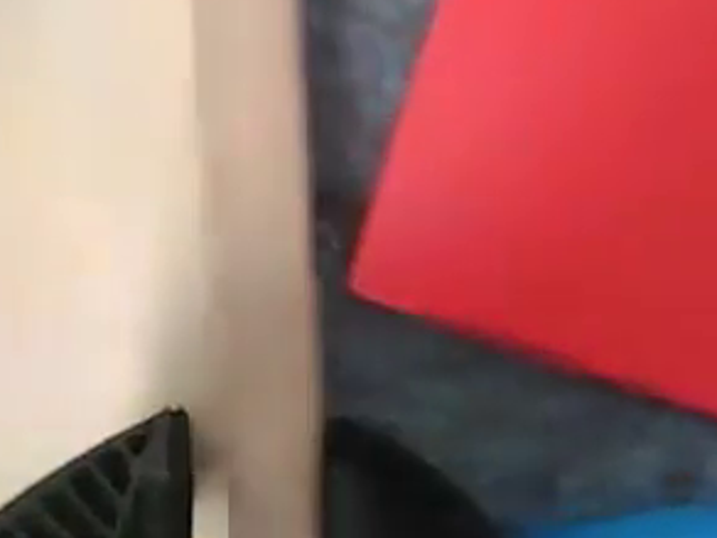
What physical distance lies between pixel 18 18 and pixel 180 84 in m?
0.018

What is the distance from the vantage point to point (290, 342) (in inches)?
4.31

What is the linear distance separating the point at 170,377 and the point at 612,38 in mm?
56

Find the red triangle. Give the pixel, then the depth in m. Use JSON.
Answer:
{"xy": [634, 153], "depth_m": 0.105}

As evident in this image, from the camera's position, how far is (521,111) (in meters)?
0.104

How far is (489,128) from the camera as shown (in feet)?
0.344

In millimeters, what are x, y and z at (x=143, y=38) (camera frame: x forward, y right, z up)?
(110, -21, 23)

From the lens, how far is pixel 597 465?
0.117 m

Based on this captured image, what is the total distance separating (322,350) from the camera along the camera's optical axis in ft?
0.381

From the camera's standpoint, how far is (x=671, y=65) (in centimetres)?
10.3

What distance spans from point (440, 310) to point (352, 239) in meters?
0.013

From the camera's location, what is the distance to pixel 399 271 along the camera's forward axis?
0.352 feet

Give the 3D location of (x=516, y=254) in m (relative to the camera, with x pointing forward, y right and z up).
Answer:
(0.107, 0.015, 0.001)

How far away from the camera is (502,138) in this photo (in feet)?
0.344

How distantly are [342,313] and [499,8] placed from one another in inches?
1.35
